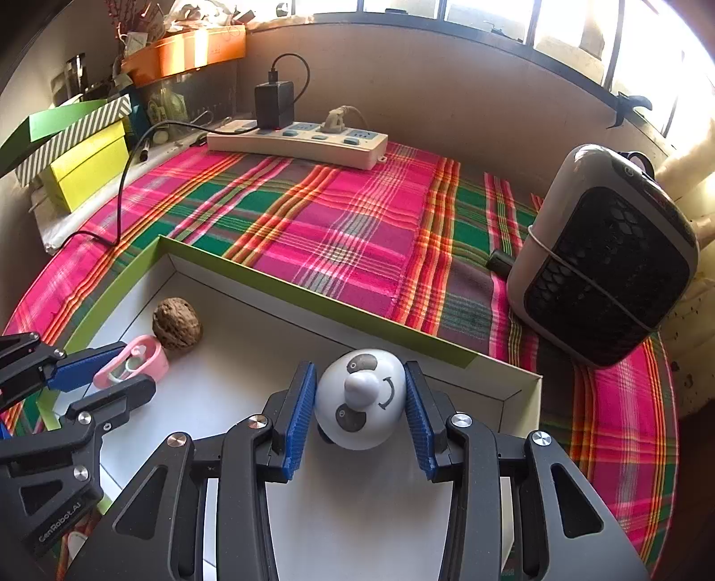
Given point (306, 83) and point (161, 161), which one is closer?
point (161, 161)

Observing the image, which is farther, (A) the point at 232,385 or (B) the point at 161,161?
(B) the point at 161,161

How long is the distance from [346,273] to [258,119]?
0.272 meters

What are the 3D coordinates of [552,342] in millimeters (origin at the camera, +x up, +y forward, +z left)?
(-30, 155, -137)

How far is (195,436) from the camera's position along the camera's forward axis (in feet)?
0.358

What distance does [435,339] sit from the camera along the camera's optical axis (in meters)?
0.117

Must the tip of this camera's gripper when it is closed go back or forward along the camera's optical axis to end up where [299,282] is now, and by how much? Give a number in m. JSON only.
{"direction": "forward", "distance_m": 0.045}

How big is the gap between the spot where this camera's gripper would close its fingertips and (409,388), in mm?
34

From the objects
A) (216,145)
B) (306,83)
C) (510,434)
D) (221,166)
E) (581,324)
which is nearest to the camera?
(510,434)

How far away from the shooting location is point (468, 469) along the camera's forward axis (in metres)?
0.056

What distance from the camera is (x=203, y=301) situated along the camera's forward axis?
15.8 centimetres

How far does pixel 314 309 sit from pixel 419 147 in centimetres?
38.7

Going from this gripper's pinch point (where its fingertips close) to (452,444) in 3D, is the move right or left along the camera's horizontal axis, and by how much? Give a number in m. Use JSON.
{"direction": "right", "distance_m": 0.028}

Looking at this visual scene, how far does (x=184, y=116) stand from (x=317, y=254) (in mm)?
447

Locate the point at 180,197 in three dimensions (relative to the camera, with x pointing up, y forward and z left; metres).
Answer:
(0.110, 0.238, 0.188)

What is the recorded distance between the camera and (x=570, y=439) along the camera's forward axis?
118 millimetres

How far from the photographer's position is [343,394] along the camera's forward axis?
0.338ft

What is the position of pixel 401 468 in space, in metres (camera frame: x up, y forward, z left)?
(-0.079, 0.111, -0.022)

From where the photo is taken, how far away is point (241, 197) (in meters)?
0.237

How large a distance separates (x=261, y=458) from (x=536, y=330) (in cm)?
17.9

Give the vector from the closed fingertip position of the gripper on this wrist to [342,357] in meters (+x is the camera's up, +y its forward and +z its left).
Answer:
(0.011, -0.011, 0.007)

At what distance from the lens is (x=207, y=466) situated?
6.2cm

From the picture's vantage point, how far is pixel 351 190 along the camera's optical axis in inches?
9.88

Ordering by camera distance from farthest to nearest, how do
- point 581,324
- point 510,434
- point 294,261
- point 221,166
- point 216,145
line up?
point 216,145, point 221,166, point 294,261, point 581,324, point 510,434

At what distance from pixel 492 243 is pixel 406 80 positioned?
0.313 meters

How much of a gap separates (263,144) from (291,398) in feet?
1.052

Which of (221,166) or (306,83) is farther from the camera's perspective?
(306,83)
